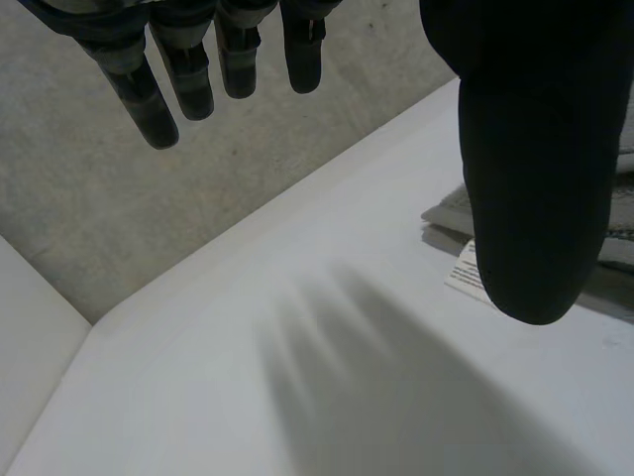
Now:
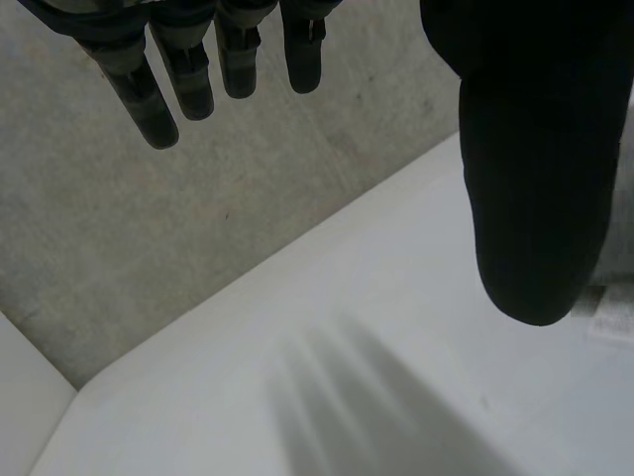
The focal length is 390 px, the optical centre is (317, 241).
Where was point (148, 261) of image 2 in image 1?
[155, 198]
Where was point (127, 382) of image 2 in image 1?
[140, 313]
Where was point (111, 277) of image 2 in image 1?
[119, 214]
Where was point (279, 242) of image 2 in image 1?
[288, 180]
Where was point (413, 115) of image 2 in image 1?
[428, 46]
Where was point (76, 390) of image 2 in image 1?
[91, 325]
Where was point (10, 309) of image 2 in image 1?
[21, 245]
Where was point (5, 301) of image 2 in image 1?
[15, 237]
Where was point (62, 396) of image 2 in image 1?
[77, 330]
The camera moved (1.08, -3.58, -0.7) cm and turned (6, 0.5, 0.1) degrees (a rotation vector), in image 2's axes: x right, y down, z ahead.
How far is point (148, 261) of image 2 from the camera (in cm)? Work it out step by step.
Match in image 1: (155, 198)
Lens distortion: small
Without the rotation = (155, 198) rotated by (-6, -0.5, -0.1) degrees = (152, 239)
Disparity in y = 239 - 261 = -22 px
Pixels from centre = 239 - 241 = -2 px
Depth = (focal length * move down - pixels from centre * move ahead) / disparity = (390 * (-3.58) - (-2) * (-0.7)) / (-22) = (-1396.2 - 1.4) / (-22) = -1397.6 / (-22) = 63.5 cm
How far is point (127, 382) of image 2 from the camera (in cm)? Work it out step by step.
Match in image 1: (140, 313)
Lens distortion: small
Without the rotation = (140, 313) rotated by (-6, -0.5, -0.1) degrees = (131, 357)
Disparity in y = 357 - 382 = -25 px
Pixels from centre = 357 - 241 = 116 px
Depth = (focal length * move down - pixels from centre * move ahead) / disparity = (390 * (-3.58) - 116 * (-0.7)) / (-25) = (-1396.2 - (-81.2)) / (-25) = -1315 / (-25) = 52.6 cm
